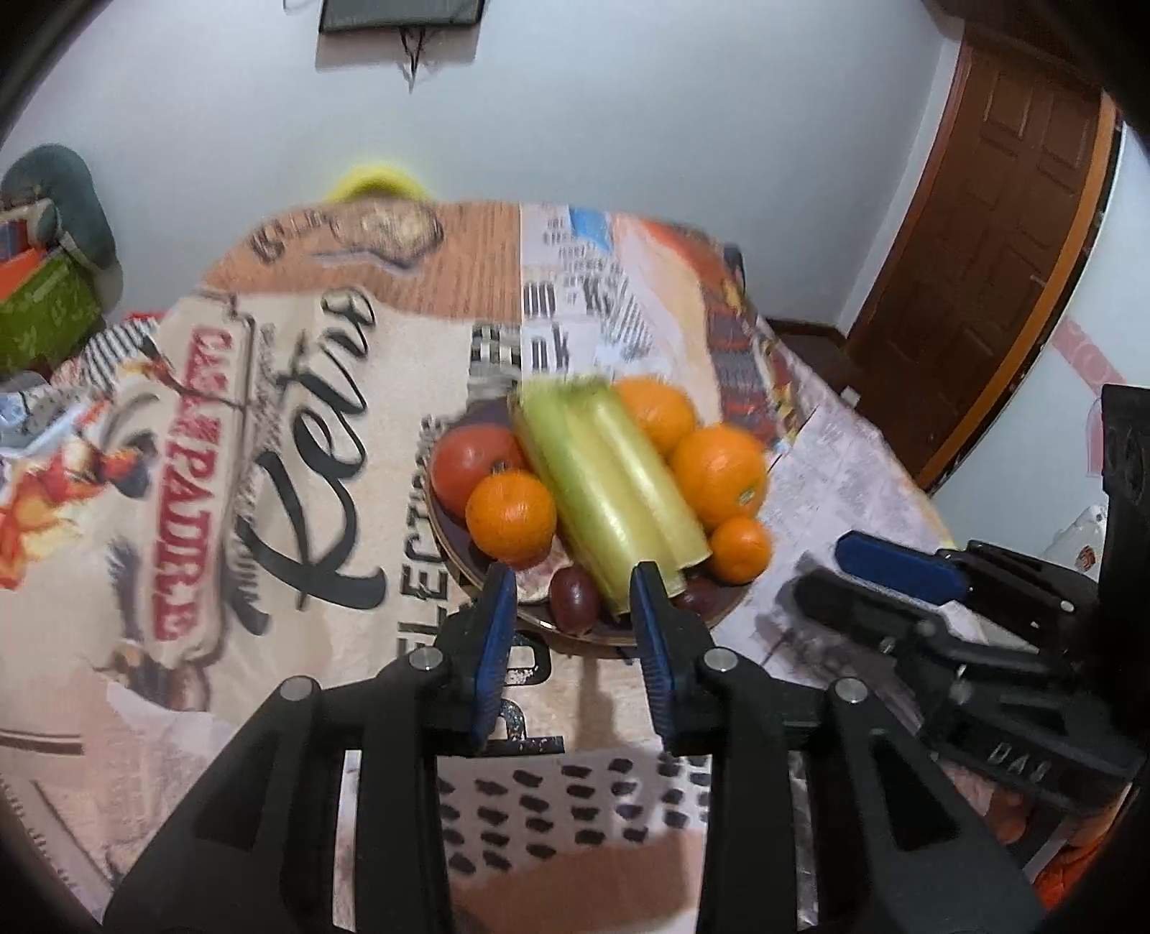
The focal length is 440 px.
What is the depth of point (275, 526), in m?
0.194
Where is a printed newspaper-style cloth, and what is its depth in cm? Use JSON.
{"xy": [287, 446], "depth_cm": 21.8}
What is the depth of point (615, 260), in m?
0.454
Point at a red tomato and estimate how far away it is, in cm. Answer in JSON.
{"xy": [474, 460], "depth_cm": 19.4}
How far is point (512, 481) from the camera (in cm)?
17.4
